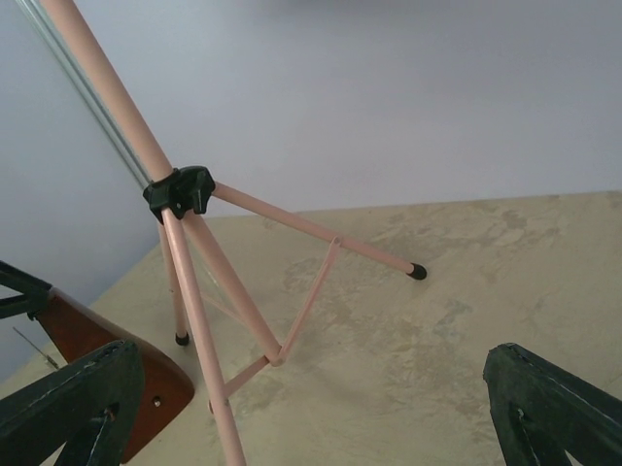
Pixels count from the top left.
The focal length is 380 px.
The distance between the lens and the spot at pixel (588, 402) is 6 cm.
The depth offset of the spot at pixel (155, 45) relative to the spot at pixel (418, 118) is 13 cm.
The distance between the lens and the spot at pixel (441, 289) is 47 cm.
Measured from the camera, the spot at pixel (29, 247) is 75 cm away.
The spot at pixel (303, 441) appears at a camera distance of 37 cm.
In camera coordinates, the spot at pixel (551, 376) has a depth of 7 cm.
The real-world distance between the spot at pixel (441, 289) and the spot at pixel (155, 45) is approximately 65 cm.
